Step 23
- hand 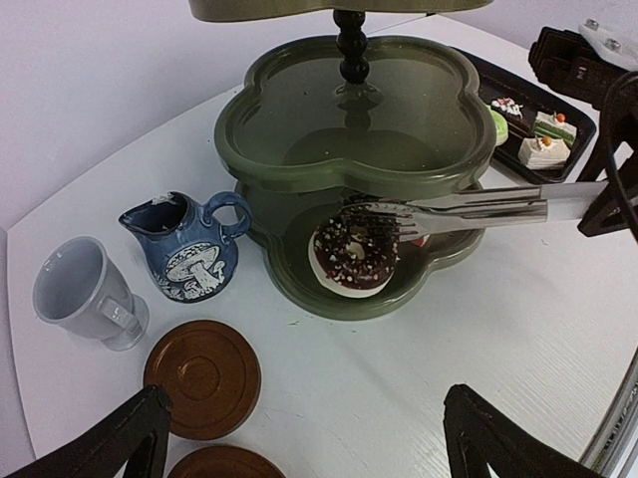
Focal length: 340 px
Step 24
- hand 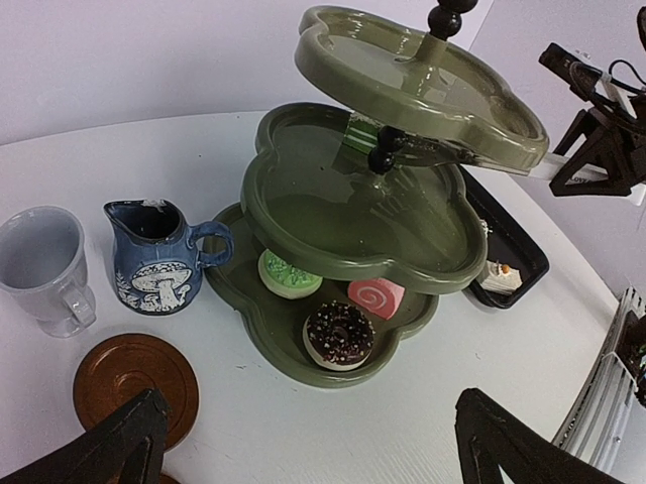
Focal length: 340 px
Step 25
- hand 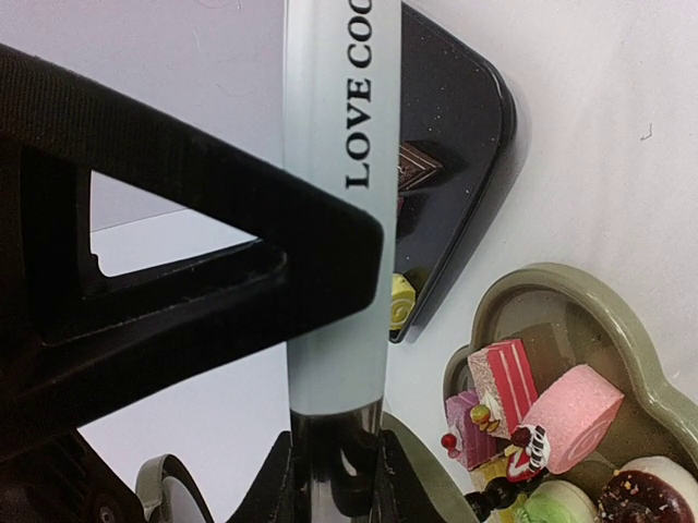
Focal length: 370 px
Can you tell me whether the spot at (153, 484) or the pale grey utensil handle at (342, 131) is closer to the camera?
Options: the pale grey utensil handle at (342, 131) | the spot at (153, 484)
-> the pale grey utensil handle at (342, 131)
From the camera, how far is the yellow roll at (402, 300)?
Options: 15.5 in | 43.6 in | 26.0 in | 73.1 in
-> 15.5 in
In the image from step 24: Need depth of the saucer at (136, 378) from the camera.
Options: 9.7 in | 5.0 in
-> 9.7 in
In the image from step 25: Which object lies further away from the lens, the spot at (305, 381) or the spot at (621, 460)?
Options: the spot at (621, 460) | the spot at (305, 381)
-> the spot at (621, 460)
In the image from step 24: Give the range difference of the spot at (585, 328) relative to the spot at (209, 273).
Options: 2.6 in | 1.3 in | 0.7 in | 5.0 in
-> 5.0 in
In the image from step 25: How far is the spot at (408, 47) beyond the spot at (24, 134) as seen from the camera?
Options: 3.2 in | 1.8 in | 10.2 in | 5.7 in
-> 10.2 in
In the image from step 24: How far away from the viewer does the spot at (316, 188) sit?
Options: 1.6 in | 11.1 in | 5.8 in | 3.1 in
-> 11.1 in
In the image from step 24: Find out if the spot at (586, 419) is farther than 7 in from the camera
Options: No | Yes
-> Yes
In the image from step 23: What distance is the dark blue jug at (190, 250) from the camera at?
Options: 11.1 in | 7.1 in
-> 11.1 in
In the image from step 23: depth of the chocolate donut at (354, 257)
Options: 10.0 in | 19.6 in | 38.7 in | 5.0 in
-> 10.0 in
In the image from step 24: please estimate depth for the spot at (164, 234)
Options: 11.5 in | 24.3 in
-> 11.5 in
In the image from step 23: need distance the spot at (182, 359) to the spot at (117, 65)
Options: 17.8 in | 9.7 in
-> 17.8 in
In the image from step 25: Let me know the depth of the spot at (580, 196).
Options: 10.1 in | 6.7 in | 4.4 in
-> 6.7 in
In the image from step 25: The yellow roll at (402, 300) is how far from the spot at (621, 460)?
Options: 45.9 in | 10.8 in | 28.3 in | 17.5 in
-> 10.8 in
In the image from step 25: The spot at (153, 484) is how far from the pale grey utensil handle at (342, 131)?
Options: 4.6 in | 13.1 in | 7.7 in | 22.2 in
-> 7.7 in
